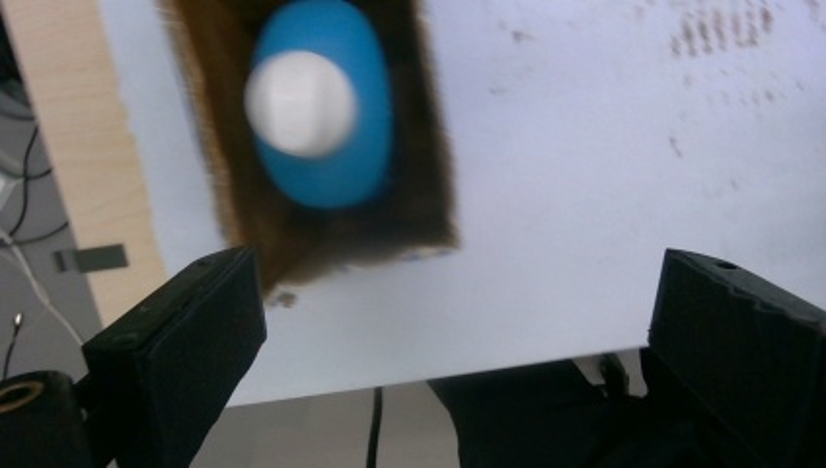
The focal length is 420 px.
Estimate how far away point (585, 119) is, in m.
0.319
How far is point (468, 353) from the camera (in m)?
0.352
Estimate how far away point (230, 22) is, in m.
0.212
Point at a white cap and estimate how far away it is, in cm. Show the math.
Position in the image: (299, 98)
Opposite edges: (300, 51), (300, 156)
Size in the image = 156 - 51 = 105 px
True size: about 3.3 cm
Depth = focal length * true size / size in the image = 420 * 3.3 / 105 = 13.2 cm
